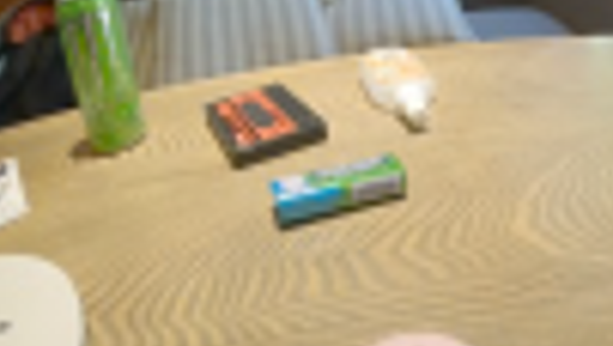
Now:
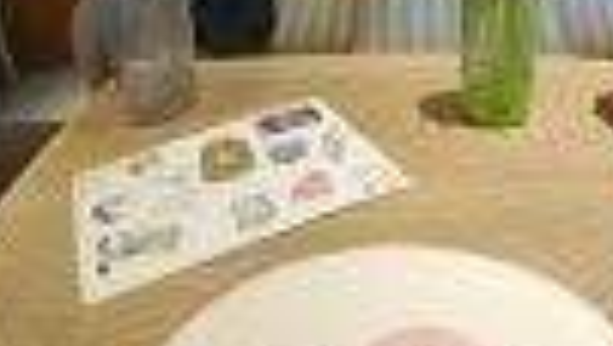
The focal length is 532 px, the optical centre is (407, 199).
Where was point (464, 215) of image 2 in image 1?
[43, 228]
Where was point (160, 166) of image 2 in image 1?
out of view
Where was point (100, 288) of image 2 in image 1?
out of view
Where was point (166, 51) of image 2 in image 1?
out of view
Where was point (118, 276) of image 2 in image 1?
out of view
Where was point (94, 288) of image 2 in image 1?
out of view
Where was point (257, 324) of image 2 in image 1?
out of view
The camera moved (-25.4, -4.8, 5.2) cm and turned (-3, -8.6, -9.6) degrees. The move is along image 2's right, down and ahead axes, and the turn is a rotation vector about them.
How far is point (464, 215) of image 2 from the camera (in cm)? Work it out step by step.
In image 1: (43, 228)
Lens distortion: too large to triangulate
Depth by eye ≈ 31.6 cm
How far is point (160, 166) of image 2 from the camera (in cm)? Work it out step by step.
In image 1: out of view, so can't triangulate
Depth by eye ≈ 36.6 cm
